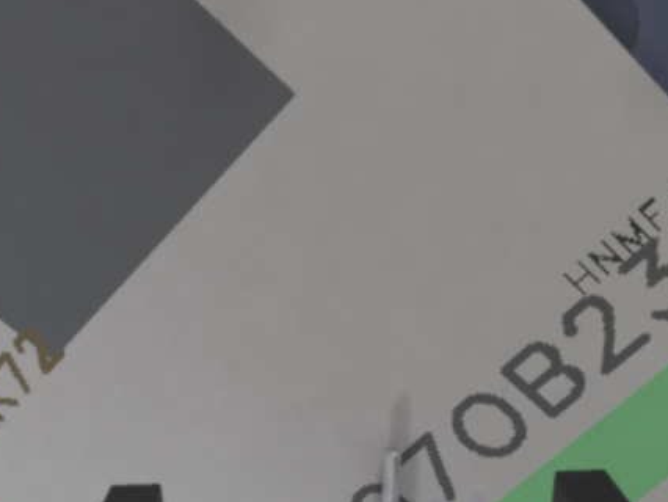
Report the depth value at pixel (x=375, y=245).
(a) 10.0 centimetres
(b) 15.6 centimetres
b

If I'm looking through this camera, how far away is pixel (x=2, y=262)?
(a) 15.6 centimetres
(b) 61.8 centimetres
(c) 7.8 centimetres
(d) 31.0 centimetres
a

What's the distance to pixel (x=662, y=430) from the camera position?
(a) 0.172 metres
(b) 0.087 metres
a

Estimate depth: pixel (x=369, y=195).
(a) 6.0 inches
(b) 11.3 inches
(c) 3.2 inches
a

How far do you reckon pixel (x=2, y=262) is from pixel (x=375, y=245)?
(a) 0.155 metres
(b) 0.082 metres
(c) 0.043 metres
b

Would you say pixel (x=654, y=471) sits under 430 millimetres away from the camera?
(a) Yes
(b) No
a

